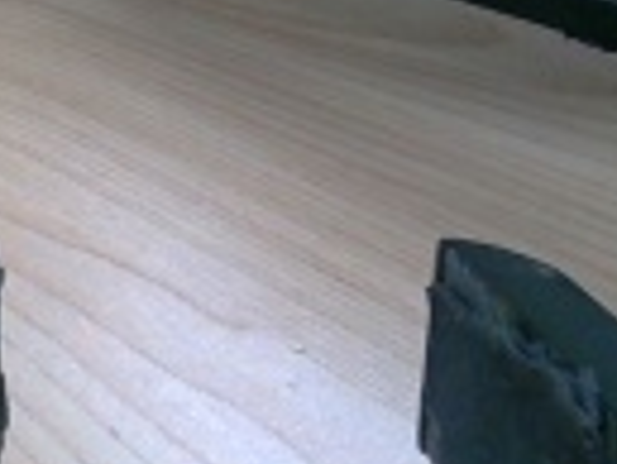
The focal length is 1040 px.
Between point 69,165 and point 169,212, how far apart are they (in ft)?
0.108

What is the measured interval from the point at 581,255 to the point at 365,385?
49 millimetres

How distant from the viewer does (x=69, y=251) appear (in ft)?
0.775

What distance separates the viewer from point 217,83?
259 mm

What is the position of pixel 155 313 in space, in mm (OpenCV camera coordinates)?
(-33, 18, 222)

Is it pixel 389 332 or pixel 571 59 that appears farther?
pixel 571 59

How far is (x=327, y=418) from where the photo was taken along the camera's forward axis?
20.2 cm

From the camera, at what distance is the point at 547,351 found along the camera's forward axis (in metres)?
0.086

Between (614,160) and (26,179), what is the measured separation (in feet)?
0.439

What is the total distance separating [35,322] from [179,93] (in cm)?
7.1

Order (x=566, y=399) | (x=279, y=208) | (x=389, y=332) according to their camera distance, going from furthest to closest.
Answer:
(x=279, y=208) → (x=389, y=332) → (x=566, y=399)

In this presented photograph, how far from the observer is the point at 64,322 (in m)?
0.224

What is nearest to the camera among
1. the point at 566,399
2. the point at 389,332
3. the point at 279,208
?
the point at 566,399

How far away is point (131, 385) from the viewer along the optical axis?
21.2 cm

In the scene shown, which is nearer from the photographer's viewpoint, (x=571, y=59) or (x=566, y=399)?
(x=566, y=399)

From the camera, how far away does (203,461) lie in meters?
0.200

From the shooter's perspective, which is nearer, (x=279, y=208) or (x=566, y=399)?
(x=566, y=399)

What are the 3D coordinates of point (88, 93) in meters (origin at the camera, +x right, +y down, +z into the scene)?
(-0.058, -0.036, 0.266)

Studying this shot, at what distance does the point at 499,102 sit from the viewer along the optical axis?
0.241m

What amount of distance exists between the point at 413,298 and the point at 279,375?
3.1 centimetres

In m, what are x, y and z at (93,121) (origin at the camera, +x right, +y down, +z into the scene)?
(-0.055, -0.028, 0.259)

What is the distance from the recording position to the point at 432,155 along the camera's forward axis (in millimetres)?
235
